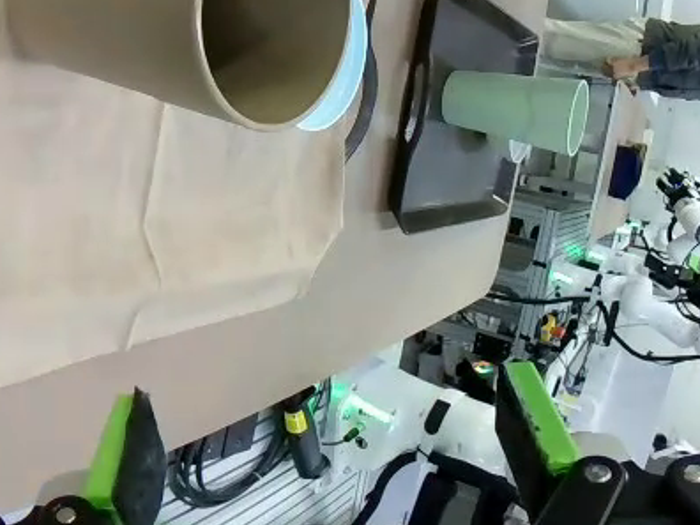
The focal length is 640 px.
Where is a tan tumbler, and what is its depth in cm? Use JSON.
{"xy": [136, 2], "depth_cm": 20.6}
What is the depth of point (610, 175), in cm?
231.4
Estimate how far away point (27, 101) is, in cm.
30.0
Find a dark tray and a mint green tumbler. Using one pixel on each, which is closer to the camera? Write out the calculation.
Dark tray: pixel (451, 179), depth ≈ 83.1 cm
Mint green tumbler: pixel (541, 112), depth ≈ 67.9 cm
Comparison: 67.9 < 83.1
Closer to the camera: mint green tumbler
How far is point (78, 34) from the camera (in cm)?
23.8
